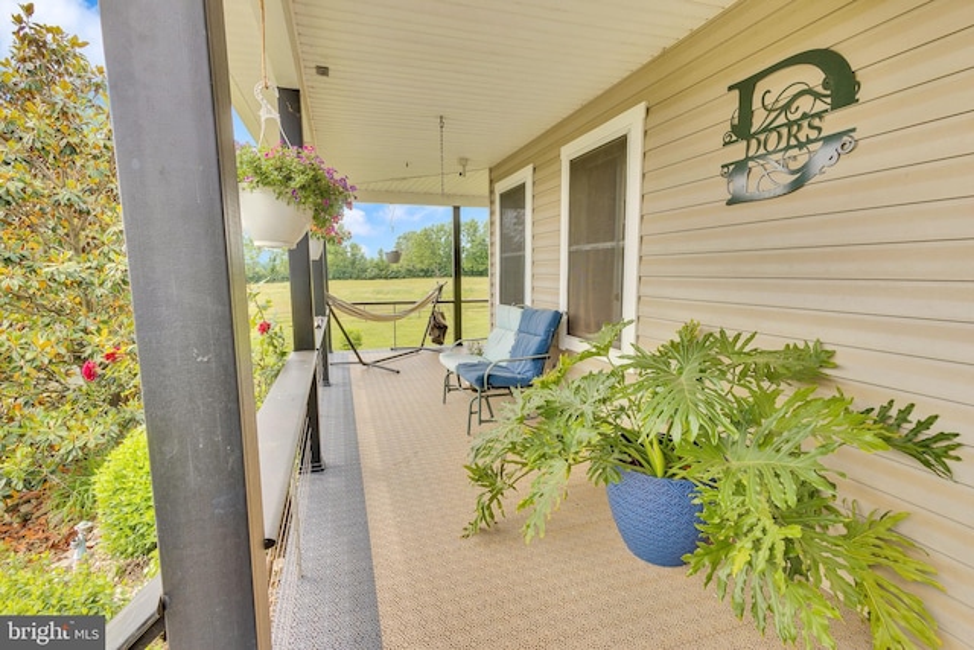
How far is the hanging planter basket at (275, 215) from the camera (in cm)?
146.7
